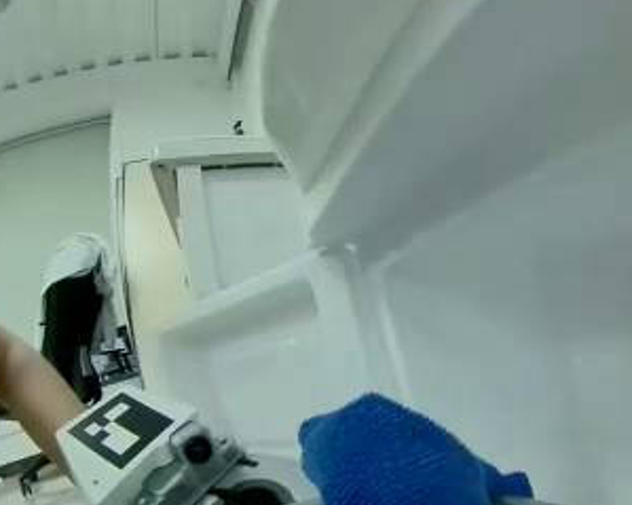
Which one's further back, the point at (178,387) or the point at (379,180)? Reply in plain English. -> The more distant is the point at (178,387).
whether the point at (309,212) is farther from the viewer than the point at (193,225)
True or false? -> false
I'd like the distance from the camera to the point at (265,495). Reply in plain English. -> 162 mm, roughly.
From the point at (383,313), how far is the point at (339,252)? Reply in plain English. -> They're about 59 mm apart.
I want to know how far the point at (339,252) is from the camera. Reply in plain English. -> Somewhere near 251 mm.
